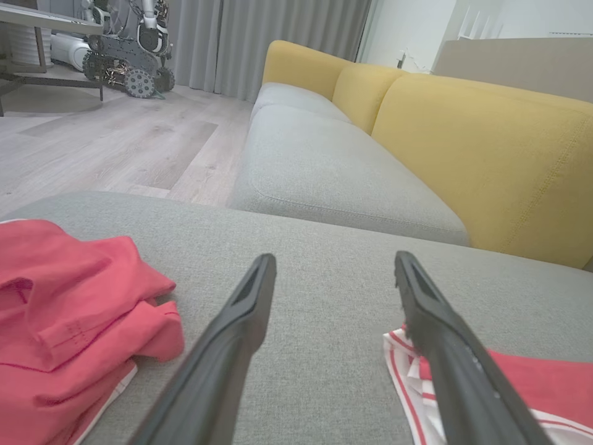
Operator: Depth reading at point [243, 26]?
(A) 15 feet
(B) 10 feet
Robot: B
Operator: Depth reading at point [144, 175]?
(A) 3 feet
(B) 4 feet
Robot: B
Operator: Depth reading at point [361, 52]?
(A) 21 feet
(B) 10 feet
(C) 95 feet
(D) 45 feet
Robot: B
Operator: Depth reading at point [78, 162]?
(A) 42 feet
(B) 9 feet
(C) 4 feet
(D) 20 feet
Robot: C
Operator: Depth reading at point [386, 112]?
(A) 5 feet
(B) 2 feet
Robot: A
